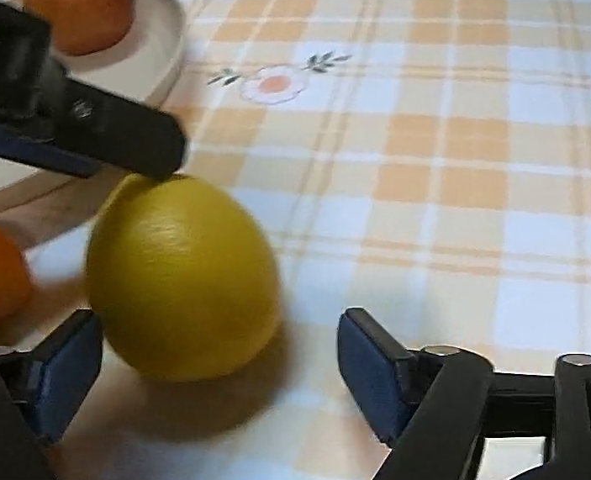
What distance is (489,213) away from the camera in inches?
8.61

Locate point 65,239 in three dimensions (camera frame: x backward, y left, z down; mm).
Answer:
(-245, 94, 1)

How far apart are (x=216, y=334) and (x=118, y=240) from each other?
31 mm

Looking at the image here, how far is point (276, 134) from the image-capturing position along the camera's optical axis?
10.43 inches

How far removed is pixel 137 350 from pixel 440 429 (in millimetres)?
86

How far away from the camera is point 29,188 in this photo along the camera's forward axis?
0.778 ft

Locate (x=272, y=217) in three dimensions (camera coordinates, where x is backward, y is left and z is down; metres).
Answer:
(-0.235, 0.008, -0.008)

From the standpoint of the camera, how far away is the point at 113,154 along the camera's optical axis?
0.478ft

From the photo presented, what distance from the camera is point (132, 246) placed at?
5.48 inches

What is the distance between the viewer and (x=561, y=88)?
255mm

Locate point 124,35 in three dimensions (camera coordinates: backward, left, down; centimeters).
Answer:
(-32.5, 9.4, -11.3)

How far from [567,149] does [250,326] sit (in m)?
0.156

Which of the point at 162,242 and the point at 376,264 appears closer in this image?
the point at 162,242

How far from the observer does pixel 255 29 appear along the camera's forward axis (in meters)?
0.324

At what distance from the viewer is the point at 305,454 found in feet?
0.569

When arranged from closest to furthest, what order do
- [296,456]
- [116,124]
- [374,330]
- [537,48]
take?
[374,330] → [116,124] → [296,456] → [537,48]

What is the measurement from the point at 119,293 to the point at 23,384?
4.6cm

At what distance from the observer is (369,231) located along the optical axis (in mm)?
223

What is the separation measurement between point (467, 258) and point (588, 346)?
52mm

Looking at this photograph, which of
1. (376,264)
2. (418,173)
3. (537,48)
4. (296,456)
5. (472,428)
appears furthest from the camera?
(537,48)

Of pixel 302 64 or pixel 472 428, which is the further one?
pixel 302 64

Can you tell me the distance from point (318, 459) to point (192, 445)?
0.038 meters

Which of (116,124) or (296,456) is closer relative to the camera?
(116,124)
